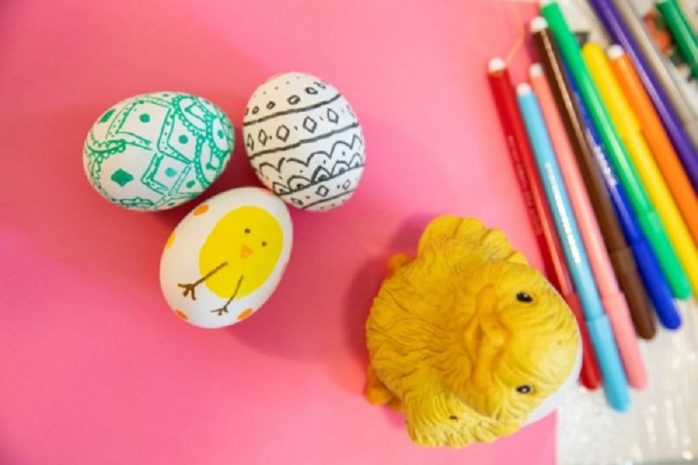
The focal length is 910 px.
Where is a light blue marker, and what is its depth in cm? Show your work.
Position in the image: (574, 251)
Opposite edges: (522, 84), (624, 408)
Size in pixels = √((624 - 522)² + (408 - 84)²) = 340 px
Real size ≈ 13.7 cm
Distance from the camera = focal length · real size / size in pixels = 910 · 13.7 / 340 = 36.7 cm
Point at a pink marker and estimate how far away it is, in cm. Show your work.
Position in the image: (592, 236)
Opposite edges: (535, 64), (642, 386)
Size in pixels = √((642 - 535)² + (386 - 64)²) = 339 px
Real size ≈ 13.7 cm
Distance from the camera = focal length · real size / size in pixels = 910 · 13.7 / 339 = 36.8 cm
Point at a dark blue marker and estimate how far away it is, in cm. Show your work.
Position in the image: (631, 229)
Opposite edges: (565, 66), (675, 328)
Size in pixels = √((675 - 565)² + (328 - 66)²) = 284 px
Real size ≈ 11.6 cm
Distance from the camera = focal length · real size / size in pixels = 910 · 11.6 / 284 = 37.2 cm
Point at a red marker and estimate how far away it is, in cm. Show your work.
Position in the image: (538, 208)
Opposite edges: (491, 61), (593, 388)
Size in pixels = √((593 - 491)² + (388 - 61)²) = 343 px
Real size ≈ 14.1 cm
Distance from the camera = focal length · real size / size in pixels = 910 · 14.1 / 343 = 37.4 cm
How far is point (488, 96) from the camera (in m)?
0.383
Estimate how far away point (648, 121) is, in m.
0.378
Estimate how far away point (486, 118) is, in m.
0.381
